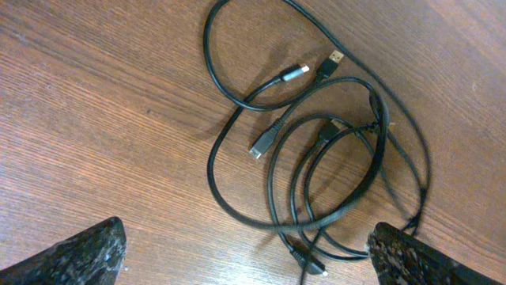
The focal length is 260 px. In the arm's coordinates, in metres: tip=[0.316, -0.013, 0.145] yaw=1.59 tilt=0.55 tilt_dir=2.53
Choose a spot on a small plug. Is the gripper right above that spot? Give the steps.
Small plug: pixel (329, 66)
Where the gripper would land: (195, 174)
Gap right in the image ≈ 0.144 m
Gap up in the image ≈ 0.116 m
Image right, in the arm's axes = (cos(yaw), sin(yaw)) = (cos(1.59), sin(1.59)) = (-0.019, 1.000)
Image up, in the arm's axes = (-sin(yaw), cos(yaw)) = (-1.000, -0.019)
Move = gap right × image right + gap up × image up = 0.144 × (-0.019, 1.000) + 0.116 × (-1.000, -0.019) = (-0.119, 0.142) m
Goal = tip + move = (0.316, -0.013) + (-0.119, 0.142) = (0.197, 0.129) m
Distance to move = √((-0.119)² + 0.142²) = 0.185 m
Lined up (within 0.02 m)? 0.185 ≥ 0.02, so no
